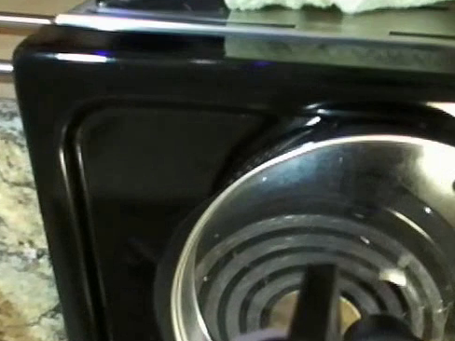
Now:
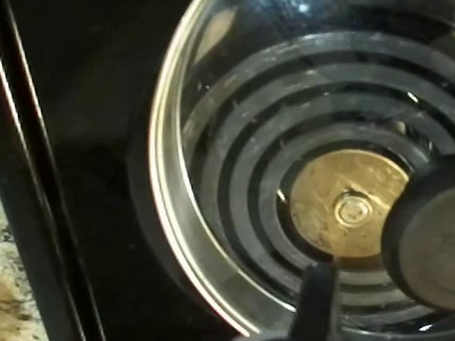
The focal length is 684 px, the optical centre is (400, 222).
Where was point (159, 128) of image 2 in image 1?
[181, 277]
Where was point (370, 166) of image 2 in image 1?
hidden
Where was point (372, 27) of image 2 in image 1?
[335, 213]
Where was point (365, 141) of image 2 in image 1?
hidden
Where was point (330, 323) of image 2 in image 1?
on the gripper
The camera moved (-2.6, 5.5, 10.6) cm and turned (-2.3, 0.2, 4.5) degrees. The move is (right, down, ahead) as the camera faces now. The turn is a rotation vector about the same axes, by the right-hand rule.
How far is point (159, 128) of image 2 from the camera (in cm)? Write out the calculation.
Same point in image 1: (181, 277)
Lens distortion: small
Without the rotation = (181, 277) rotated by (2.3, -0.2, -4.5) degrees = (183, 267)
Disparity in y = 267 − 128 = 139 px
Pixels from centre = 267 − 222 = 45 px
Depth = (focal length × move down − pixels from centre × move ahead) / disparity = (684 × 5.5 − 45 × 10.6) / 139 = (3762 − 477) / 139 = 3285 / 139 = 23.6 cm
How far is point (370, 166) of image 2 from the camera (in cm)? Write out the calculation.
Same point in image 1: hidden, so can't triangulate
Depth by eye ≈ 27.6 cm
